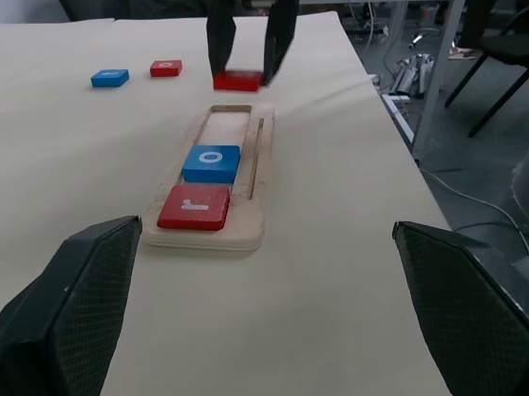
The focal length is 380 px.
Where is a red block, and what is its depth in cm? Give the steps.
Location: (166, 67)
Edge pixels: (150, 68), (181, 68)
Size in the image = 181 - 150 = 31 px
Actual size ~ 3.2 cm
Distance from the camera = focal length * actual size / size in the image = 380 * 3.2 / 31 = 39.2 cm
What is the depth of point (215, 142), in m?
0.249
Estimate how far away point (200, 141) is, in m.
0.253
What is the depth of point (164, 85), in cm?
36.8
